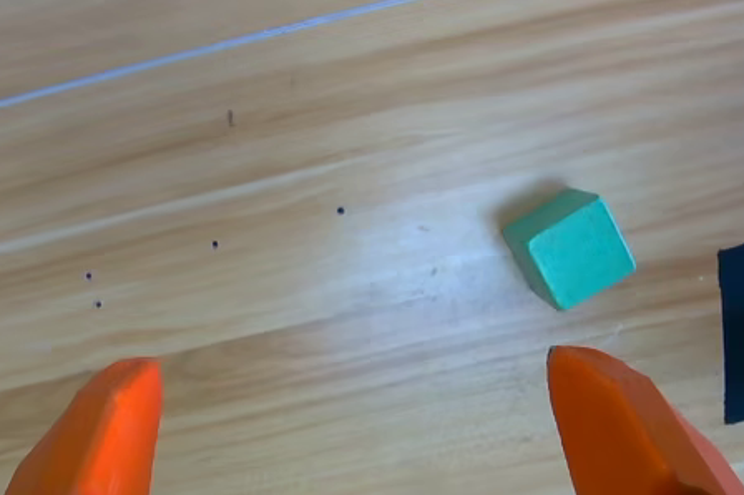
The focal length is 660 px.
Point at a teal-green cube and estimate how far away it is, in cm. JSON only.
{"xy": [567, 248], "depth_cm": 30.0}
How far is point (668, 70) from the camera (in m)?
0.314
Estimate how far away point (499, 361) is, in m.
0.360
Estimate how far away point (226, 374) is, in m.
0.363
